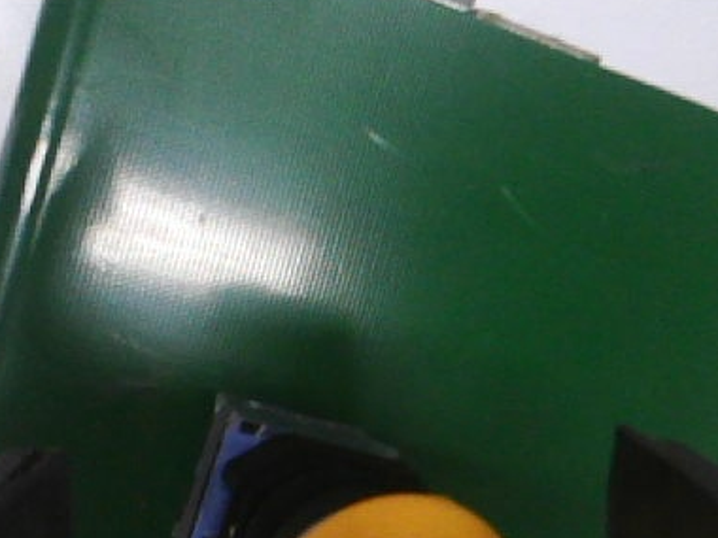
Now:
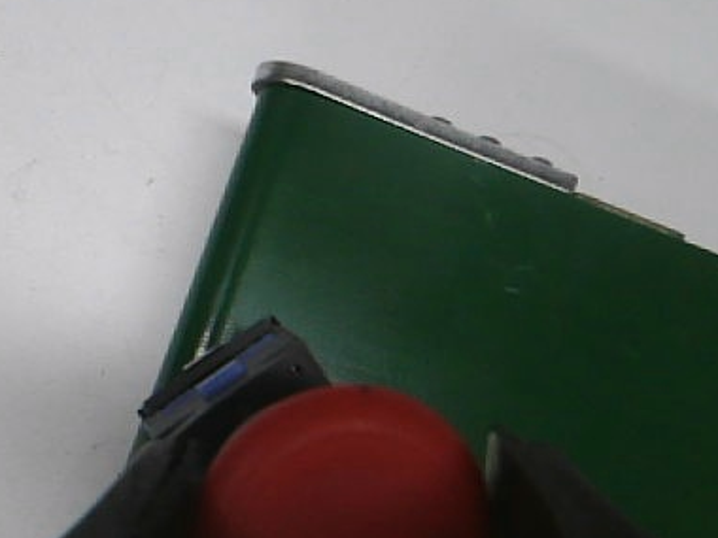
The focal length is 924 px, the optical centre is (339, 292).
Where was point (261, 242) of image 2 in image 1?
[84, 82]
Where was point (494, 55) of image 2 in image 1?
out of view
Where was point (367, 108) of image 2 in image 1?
out of view
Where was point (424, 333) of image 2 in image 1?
[292, 186]
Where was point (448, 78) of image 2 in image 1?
out of view
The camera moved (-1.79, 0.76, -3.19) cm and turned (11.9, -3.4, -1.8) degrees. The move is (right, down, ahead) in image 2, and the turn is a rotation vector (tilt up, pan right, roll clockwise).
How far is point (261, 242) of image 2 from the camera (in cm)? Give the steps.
Same point in image 1: (84, 82)
Lens distortion: small
Without the rotation = (84, 82) rotated by (-11.9, 3.4, 1.8) degrees = (151, 272)
Disparity in x = 151 - 261 = -110 px
Pixels from centre = 151 - 339 = -188 px
Depth = (focal length * move right - pixels from centre * move ahead) / disparity = (924 * (-1.79) - (-188) * (-3.19)) / (-110) = (-1653.96 - 599.72) / (-110) = -2253.68 / (-110) = 20.5 cm
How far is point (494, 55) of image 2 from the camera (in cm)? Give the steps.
Same point in image 1: out of view, so can't triangulate
Depth by eye ≈ 30.3 cm
